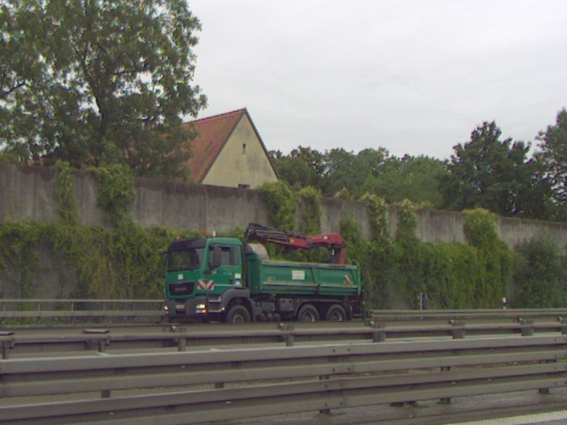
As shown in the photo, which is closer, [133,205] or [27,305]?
[27,305]

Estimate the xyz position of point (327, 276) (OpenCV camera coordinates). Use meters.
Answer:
(1.47, 2.23, 29.59)

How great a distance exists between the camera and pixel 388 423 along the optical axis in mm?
8004

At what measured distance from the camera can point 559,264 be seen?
59.3 m

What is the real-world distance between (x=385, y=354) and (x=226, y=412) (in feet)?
7.11

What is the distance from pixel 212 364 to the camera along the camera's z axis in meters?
7.56

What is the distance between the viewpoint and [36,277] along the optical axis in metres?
29.8

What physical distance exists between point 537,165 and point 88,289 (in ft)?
180

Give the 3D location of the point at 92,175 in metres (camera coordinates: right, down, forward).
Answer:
(-7.89, -1.53, 32.59)

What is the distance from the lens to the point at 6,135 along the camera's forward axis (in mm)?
32620

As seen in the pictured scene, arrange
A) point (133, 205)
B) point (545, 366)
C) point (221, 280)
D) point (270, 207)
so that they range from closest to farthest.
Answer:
1. point (545, 366)
2. point (221, 280)
3. point (133, 205)
4. point (270, 207)

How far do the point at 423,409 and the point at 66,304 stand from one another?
23496 mm

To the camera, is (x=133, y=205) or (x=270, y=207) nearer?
(x=133, y=205)

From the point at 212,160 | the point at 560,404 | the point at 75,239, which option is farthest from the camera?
the point at 212,160

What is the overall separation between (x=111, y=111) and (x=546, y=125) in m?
49.1

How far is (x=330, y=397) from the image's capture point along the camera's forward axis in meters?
8.73

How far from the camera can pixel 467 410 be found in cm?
1008

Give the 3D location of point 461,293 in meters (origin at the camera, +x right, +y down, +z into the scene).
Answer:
(10.32, 4.71, 51.05)

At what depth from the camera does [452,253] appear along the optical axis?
50.0 meters

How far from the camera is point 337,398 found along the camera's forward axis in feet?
28.8

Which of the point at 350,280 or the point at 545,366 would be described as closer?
the point at 545,366

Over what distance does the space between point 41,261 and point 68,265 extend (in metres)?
1.12

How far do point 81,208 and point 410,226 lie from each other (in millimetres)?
22653
